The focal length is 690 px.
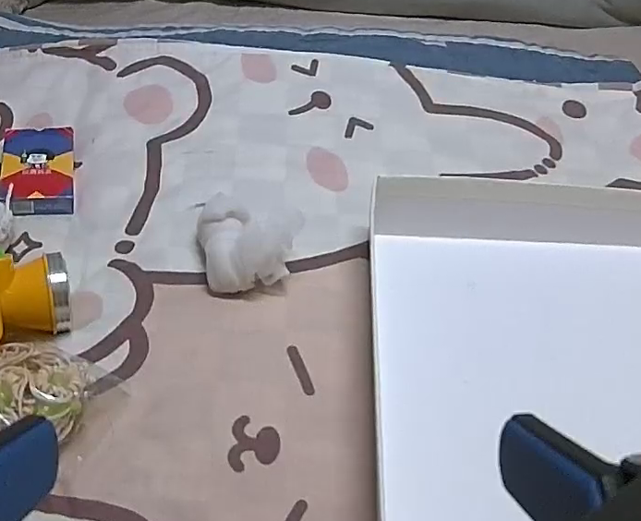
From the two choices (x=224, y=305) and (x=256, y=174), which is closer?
(x=224, y=305)

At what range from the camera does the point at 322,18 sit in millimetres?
752

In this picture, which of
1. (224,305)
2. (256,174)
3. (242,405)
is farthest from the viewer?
(256,174)

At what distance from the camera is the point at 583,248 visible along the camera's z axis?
489 mm

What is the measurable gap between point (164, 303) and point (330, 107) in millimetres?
241

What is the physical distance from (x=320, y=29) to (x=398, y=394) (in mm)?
463

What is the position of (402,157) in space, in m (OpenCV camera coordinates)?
(0.067, -0.083, 0.552)

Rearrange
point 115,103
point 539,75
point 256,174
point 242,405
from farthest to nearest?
point 539,75, point 115,103, point 256,174, point 242,405

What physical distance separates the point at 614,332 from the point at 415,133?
0.784 feet

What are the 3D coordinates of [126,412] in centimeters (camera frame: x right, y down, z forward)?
(-10.9, 8.6, 37.1)

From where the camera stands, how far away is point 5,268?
1.246ft

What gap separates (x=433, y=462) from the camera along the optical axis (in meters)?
0.359

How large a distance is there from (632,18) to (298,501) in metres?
0.744

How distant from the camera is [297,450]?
1.194 ft

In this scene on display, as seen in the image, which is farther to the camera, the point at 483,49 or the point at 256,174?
the point at 483,49

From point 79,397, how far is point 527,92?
489mm

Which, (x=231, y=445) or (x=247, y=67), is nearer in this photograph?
(x=231, y=445)

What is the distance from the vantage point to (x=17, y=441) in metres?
0.109

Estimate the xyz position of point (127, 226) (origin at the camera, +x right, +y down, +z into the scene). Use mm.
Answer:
(-138, -24, 481)

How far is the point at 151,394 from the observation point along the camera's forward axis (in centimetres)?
38.2

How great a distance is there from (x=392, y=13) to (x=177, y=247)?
0.447m

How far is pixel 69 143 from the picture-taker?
529mm

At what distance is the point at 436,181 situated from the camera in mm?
462
